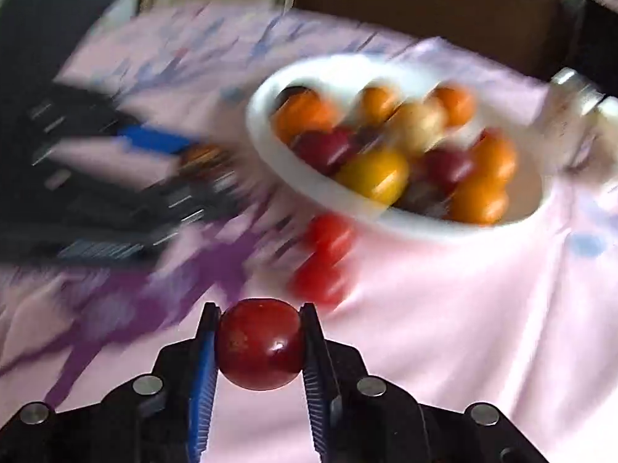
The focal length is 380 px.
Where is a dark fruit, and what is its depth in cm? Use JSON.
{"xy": [259, 345], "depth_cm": 10.3}
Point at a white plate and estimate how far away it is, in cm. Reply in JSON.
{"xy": [338, 78], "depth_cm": 36.5}
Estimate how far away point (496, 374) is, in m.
0.167
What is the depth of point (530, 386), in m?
0.157
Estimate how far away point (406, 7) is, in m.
0.944
